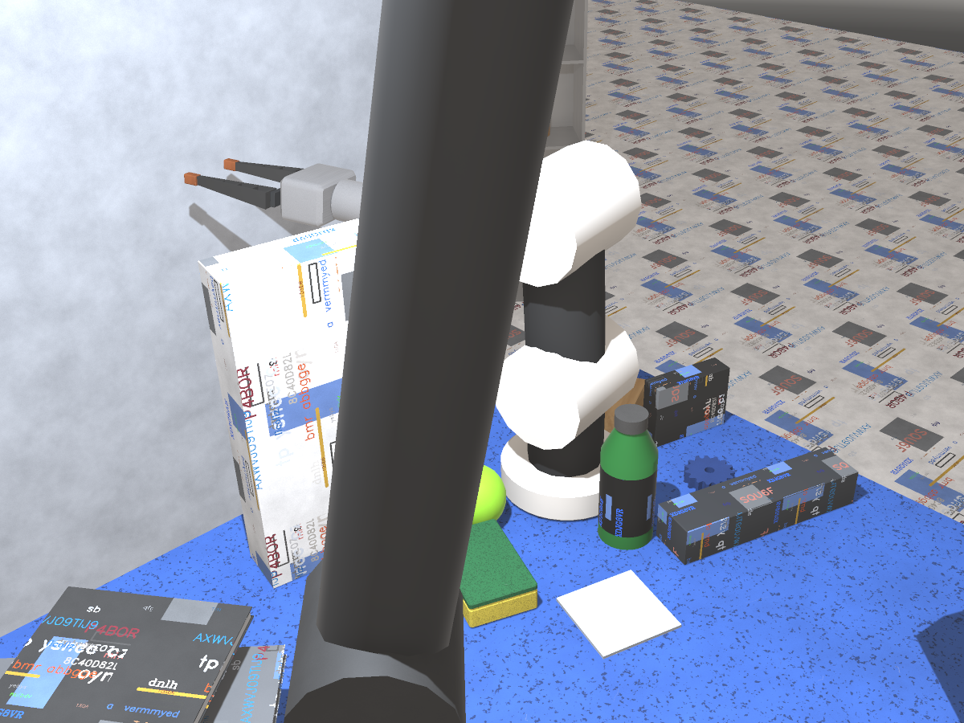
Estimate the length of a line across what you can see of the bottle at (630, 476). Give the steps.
Actual span ≈ 5.1 cm
Opposite edges: (600, 475), (657, 478)
Apparent span = √((657 - 600)² + (478 - 475)²) = 57 px
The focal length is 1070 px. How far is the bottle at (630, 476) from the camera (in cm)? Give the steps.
Depth = focal length × actual span / apparent span = 1070 × 5.1 / 57 = 95.7 cm
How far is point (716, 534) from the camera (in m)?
0.969
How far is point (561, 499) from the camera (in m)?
1.010
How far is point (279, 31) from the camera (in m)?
1.275
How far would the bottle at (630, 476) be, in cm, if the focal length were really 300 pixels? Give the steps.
Depth = focal length × actual span / apparent span = 300 × 5.1 / 57 = 26.8 cm
